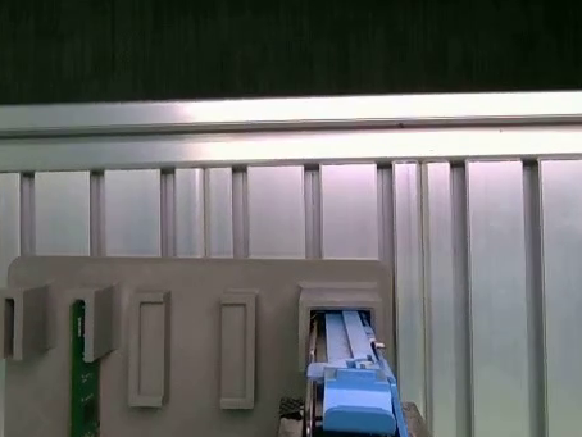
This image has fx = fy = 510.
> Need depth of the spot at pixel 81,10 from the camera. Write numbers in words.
one hundred fourteen centimetres
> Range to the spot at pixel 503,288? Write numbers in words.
twenty-seven centimetres
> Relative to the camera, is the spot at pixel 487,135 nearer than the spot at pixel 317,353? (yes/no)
no
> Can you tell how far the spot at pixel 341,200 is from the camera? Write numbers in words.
twenty-eight centimetres
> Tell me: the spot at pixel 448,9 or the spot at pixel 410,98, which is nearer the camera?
the spot at pixel 410,98
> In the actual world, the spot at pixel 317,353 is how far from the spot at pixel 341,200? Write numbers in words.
ten centimetres
